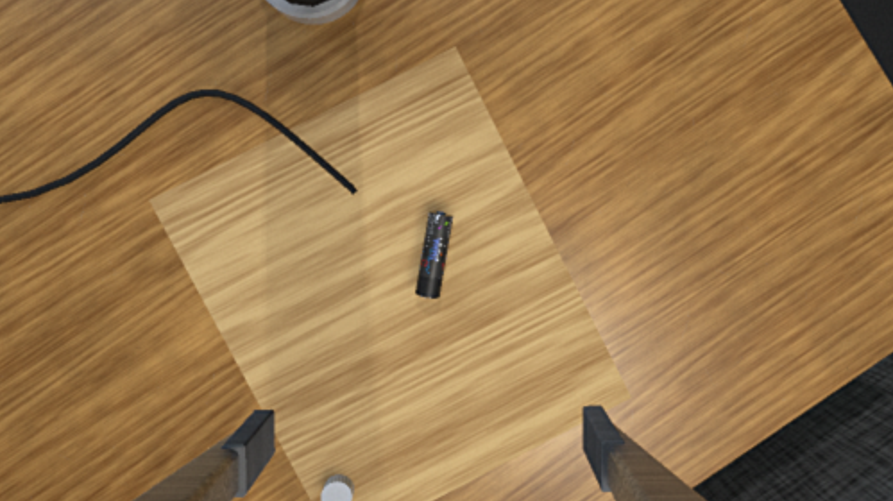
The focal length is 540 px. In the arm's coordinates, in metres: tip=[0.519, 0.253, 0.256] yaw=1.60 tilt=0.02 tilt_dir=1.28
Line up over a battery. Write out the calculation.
Battery: at (433, 254)
Spot straight below the gripper: (441, 268)
Offset right in the picture ≈ -0.007 m
Offset up in the picture ≈ 0.011 m
Picture right, in the arm's axes = (cos(yaw), sin(yaw)) = (cos(1.60), sin(1.60)) = (-0.029, 1.000)
Picture up, in the arm's axes = (-sin(yaw), cos(yaw)) = (-1.000, -0.029)
Move = offset right · picture right + offset up · picture up = -0.007 · (-0.029, 1.000) + 0.011 · (-1.000, -0.029) = (-0.011, -0.007) m
Goal = tip + move = (0.519, 0.253) + (-0.011, -0.007) = (0.508, 0.246) m
Length of the move = √((-0.011)² + (-0.007)²) = 0.013 m
Lined up before the move (within 0.02 m)? 0.013 < 0.02, so yes
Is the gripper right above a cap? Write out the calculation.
Cap: at (337, 492)
Spot straight below the gripper: (441, 268)
Offset right in the picture ≈ -0.091 m
Offset up in the picture ≈ -0.191 m
Picture right, in the arm's axes = (cos(yaw), sin(yaw)) = (cos(1.60), sin(1.60)) = (-0.029, 1.000)
Picture up, in the arm's axes = (-sin(yaw), cos(yaw)) = (-1.000, -0.029)
Move = offset right · picture right + offset up · picture up = -0.091 · (-0.029, 1.000) + (-0.191) · (-1.000, -0.029) = (0.194, -0.085) m
Goal = tip + move = (0.519, 0.253) + (0.194, -0.085) = (0.713, 0.168) m
Length of the move = √(0.194² + (-0.085)²) = 0.212 m
Lined up (within 0.02 m)? 0.212 ≥ 0.02, so no
